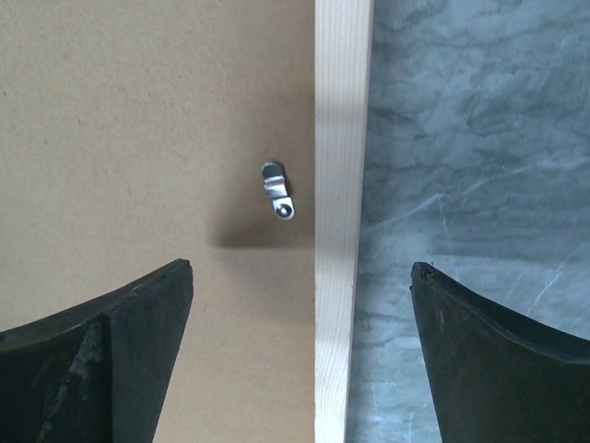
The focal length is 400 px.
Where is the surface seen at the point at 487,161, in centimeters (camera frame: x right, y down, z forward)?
(6.7, -2.1, 13.6)

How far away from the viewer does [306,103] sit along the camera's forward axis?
0.141 metres

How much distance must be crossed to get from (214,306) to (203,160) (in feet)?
0.235

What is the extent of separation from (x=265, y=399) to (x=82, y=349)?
15.2 centimetres

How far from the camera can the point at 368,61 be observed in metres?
0.124

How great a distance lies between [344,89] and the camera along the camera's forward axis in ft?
0.415

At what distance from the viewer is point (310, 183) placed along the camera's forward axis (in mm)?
155

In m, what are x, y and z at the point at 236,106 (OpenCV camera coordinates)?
(-0.021, -0.042, 0.147)

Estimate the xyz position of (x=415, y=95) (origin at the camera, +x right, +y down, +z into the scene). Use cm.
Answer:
(4.0, -4.2, 13.1)

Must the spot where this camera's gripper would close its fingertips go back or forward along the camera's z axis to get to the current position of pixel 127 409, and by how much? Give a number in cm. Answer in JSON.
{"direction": "back", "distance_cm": 4.6}

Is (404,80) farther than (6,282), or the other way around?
(6,282)

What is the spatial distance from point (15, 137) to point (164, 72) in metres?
0.079

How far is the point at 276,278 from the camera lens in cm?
17.8

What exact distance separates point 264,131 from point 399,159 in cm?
5.1

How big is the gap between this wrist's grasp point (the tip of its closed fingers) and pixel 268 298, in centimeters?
4.2

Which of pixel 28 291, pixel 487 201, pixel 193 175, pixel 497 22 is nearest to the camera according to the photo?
pixel 497 22

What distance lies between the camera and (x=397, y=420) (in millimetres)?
212

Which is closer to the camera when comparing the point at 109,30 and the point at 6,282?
the point at 109,30

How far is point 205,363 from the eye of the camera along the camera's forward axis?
0.687 feet

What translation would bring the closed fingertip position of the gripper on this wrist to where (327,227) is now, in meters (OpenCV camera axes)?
(0.011, -0.016, 0.001)

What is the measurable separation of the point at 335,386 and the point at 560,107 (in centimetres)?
14.5

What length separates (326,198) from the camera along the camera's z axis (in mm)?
145

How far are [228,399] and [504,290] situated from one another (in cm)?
15.3

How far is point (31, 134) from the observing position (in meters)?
0.171

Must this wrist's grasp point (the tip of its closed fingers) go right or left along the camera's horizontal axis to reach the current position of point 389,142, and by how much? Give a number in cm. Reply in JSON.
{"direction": "right", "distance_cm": 3.2}

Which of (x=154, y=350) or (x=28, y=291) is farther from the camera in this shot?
(x=28, y=291)

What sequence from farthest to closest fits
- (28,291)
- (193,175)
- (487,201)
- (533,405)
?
(28,291), (193,175), (487,201), (533,405)
